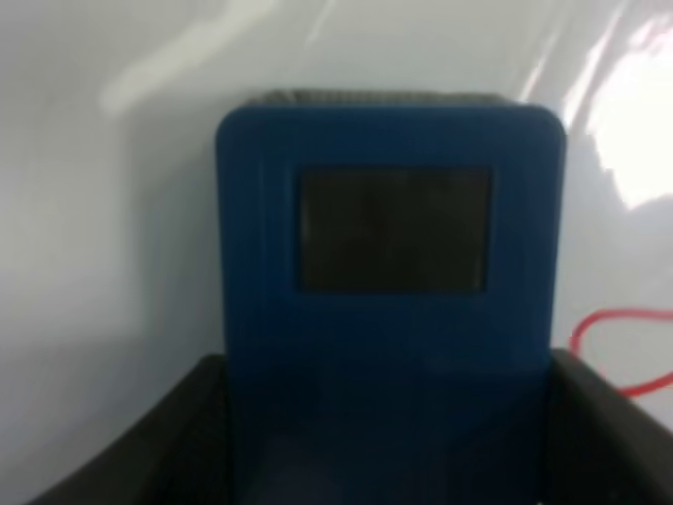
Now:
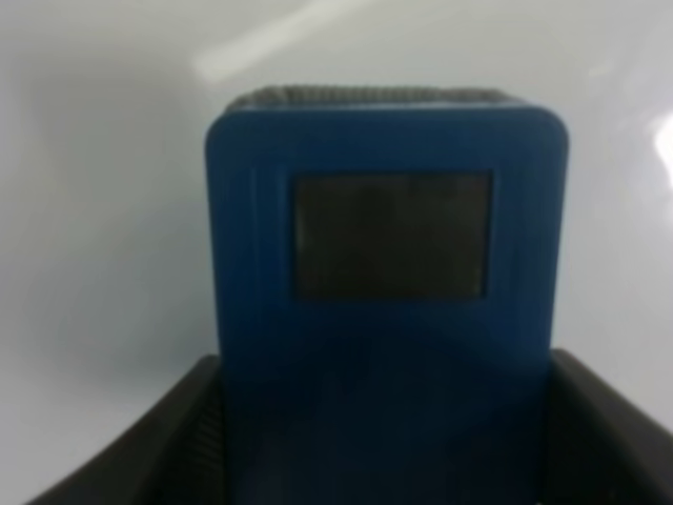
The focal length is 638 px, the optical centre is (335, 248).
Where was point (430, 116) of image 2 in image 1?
moved
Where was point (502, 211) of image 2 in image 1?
moved
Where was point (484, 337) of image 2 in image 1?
moved
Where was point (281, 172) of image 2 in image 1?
moved
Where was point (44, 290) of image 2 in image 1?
out of view
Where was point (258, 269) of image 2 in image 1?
moved
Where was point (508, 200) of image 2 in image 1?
moved
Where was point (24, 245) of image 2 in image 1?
out of view
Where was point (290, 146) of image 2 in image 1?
moved
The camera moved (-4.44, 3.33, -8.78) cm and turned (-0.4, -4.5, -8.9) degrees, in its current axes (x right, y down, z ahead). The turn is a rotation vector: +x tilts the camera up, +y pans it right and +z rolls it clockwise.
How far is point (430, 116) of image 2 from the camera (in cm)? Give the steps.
Match in image 1: it moved, so can't triangulate
Estimated depth ≈ 9.1 cm
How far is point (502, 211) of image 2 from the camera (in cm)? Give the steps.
Match in image 1: it moved, so can't triangulate
Estimated depth ≈ 9.4 cm
